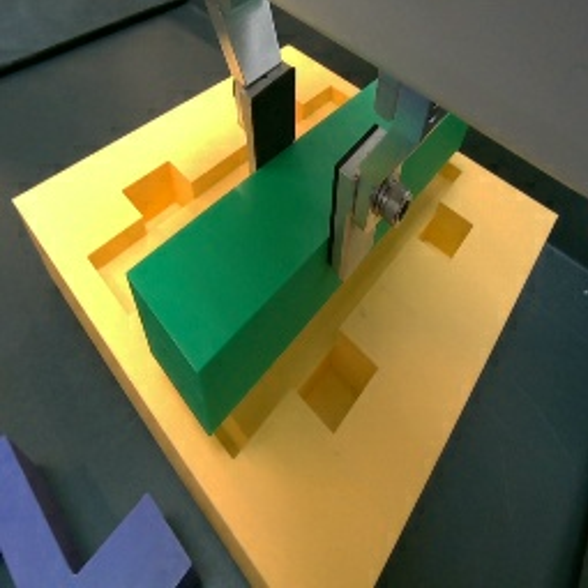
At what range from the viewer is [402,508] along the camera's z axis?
13.4 cm

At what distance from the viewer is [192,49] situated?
1.342ft

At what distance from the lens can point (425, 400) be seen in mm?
157

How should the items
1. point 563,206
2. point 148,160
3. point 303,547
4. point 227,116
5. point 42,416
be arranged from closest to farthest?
point 303,547 → point 42,416 → point 148,160 → point 227,116 → point 563,206

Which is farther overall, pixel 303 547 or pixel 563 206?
pixel 563 206

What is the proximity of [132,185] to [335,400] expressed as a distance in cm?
15.0

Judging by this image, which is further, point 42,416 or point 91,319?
point 42,416

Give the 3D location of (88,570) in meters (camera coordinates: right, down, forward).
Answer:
(-0.080, 0.081, 0.138)

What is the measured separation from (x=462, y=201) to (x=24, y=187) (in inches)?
12.82

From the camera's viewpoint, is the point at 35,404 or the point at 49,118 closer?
the point at 35,404

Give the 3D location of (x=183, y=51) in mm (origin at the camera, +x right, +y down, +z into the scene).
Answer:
(-126, -207, 405)

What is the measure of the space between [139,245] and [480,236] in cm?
19.6

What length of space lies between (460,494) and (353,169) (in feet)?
0.512

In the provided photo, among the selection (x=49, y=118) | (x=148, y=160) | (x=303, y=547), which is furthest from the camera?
(x=49, y=118)

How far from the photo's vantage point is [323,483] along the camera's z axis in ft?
0.448

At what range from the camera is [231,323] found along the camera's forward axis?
107mm

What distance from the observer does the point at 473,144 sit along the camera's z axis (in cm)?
30.4

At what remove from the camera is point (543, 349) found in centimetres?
24.3

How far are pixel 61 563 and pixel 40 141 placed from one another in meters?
0.282

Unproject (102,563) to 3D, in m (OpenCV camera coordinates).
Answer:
(-0.075, 0.080, 0.139)

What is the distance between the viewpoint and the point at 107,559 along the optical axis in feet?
0.459

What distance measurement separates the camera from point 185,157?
22.6 centimetres

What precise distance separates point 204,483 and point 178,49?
39.2 centimetres
